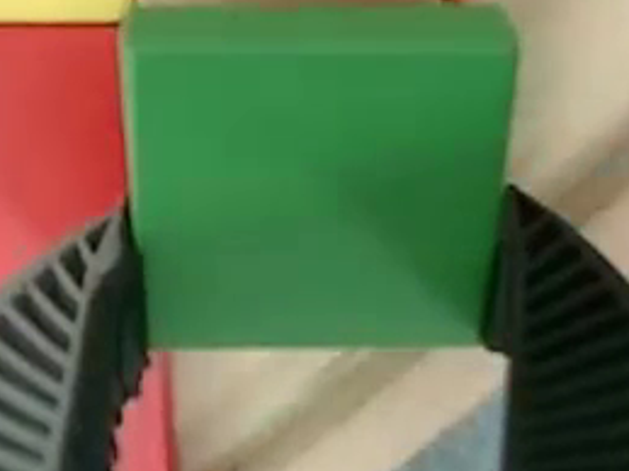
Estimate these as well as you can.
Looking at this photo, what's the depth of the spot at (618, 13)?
About 4.7 inches
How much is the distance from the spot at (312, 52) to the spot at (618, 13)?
About 1.5 inches
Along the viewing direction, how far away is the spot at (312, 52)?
About 3.9 inches
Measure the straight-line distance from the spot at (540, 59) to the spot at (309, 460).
About 2.1 inches
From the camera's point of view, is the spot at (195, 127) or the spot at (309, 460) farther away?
The spot at (309, 460)
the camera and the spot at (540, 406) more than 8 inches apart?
No
